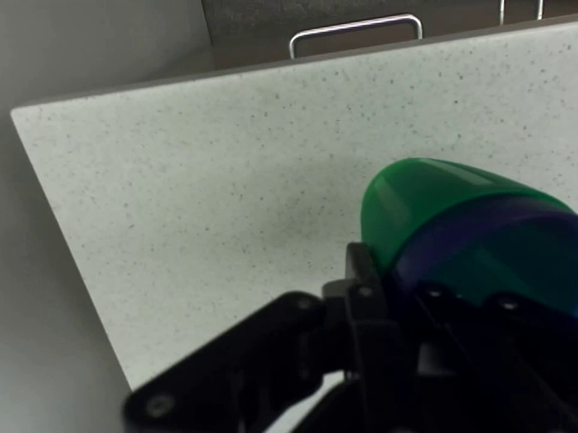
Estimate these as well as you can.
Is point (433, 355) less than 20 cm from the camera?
Yes
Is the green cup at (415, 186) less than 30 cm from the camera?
Yes
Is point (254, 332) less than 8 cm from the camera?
No
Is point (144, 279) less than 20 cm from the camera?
No
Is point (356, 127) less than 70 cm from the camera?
Yes
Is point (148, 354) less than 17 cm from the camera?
No
